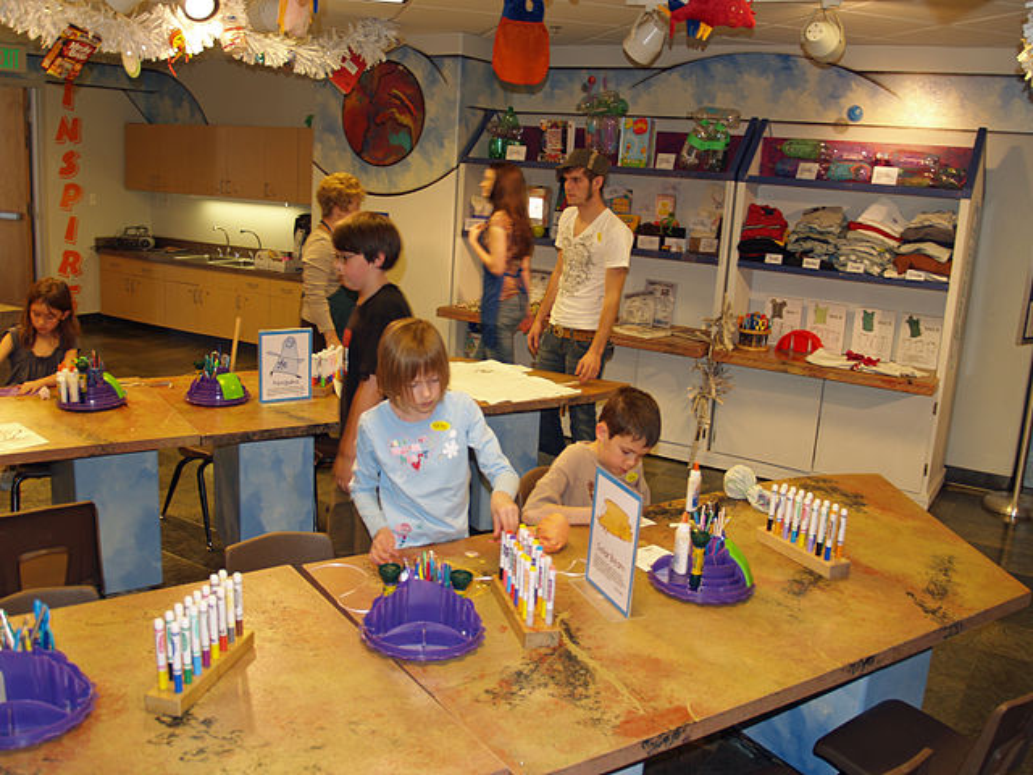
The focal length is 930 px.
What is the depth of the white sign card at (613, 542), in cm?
222.3
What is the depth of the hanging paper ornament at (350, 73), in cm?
558.6
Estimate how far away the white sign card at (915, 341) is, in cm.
569.9
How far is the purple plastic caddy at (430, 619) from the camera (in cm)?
203.1
